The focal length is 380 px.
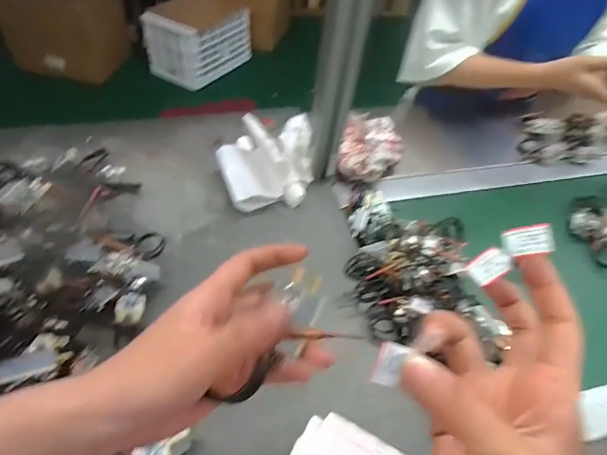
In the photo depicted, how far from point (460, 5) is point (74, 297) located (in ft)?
2.424

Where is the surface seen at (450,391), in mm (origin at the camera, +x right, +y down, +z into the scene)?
(63, 70, 163)

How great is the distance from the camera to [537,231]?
0.201 m

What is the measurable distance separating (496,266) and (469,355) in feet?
0.171

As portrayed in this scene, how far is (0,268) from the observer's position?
336 millimetres

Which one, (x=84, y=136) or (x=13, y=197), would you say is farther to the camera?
(x=84, y=136)

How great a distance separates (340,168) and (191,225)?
0.837 feet

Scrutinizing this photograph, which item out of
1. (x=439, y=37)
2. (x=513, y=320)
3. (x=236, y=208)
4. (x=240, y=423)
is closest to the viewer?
(x=513, y=320)

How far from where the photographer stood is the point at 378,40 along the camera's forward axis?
115.3cm

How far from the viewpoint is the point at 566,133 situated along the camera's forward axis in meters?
0.772

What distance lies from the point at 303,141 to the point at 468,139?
18.48 inches

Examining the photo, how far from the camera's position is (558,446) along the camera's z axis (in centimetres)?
15.6

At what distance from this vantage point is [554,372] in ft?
0.581

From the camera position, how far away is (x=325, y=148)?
0.585 meters

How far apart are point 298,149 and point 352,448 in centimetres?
42.8

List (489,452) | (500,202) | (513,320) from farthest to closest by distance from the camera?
(500,202) > (513,320) > (489,452)

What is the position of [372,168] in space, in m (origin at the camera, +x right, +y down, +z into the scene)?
(0.115, -0.097, 0.630)

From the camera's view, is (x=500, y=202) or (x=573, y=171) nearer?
(x=573, y=171)

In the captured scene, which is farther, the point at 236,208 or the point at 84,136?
the point at 84,136

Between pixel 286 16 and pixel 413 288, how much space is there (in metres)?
2.409

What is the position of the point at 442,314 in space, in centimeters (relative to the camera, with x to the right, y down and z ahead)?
(7.5, 4.7, 20.6)

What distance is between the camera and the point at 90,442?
7.16 inches

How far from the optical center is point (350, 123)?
754mm
